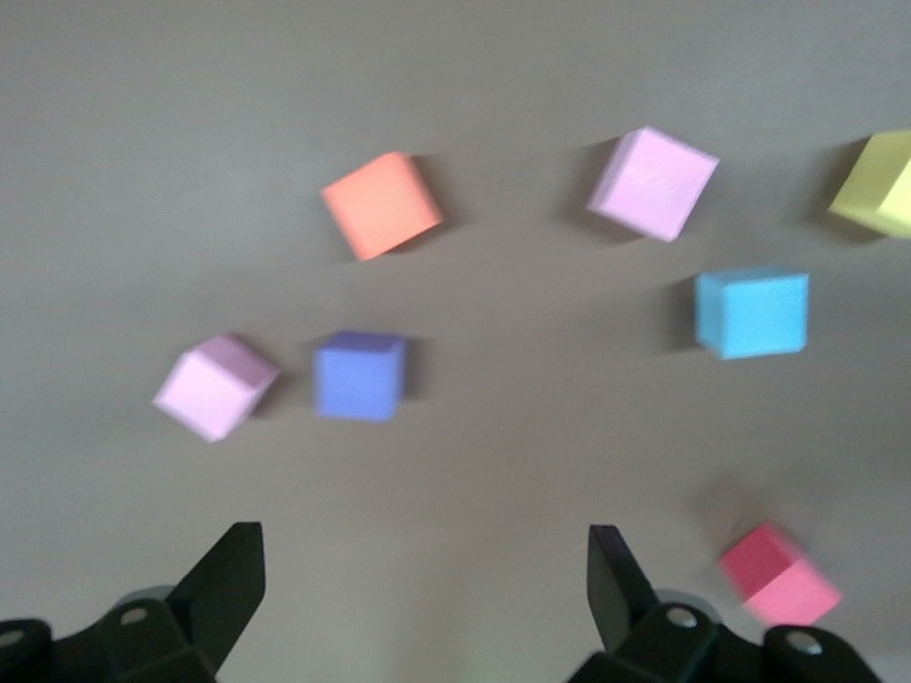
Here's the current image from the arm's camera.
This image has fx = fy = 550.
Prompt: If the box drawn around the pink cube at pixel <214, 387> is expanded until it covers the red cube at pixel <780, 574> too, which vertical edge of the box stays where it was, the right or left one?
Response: left

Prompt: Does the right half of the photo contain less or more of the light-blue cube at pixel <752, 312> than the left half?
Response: more

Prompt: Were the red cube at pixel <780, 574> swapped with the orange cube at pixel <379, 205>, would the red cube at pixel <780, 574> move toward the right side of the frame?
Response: no

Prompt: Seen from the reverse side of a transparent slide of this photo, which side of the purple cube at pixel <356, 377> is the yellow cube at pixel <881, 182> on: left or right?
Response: left

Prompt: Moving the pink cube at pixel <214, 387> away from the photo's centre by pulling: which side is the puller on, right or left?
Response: left

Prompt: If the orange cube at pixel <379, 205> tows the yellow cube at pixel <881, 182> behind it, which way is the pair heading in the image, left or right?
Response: left

